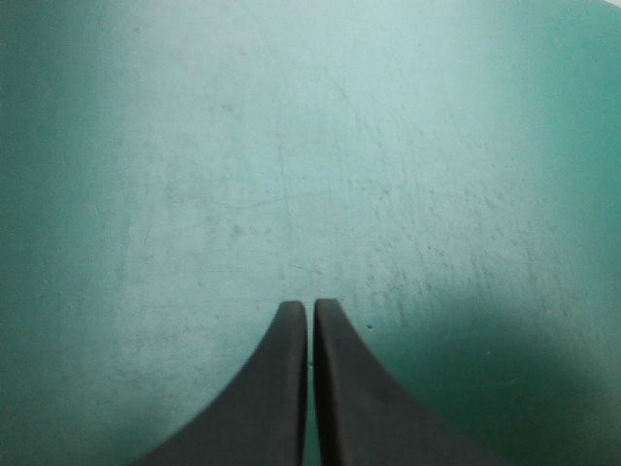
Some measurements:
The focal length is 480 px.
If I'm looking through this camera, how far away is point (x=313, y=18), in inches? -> Looks like 15.0 in.
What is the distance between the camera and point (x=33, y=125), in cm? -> About 25.0 cm.
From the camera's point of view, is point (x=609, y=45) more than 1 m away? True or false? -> false
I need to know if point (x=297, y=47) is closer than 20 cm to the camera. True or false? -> false
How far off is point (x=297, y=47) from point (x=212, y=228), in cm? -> I'd say 16.8 cm.
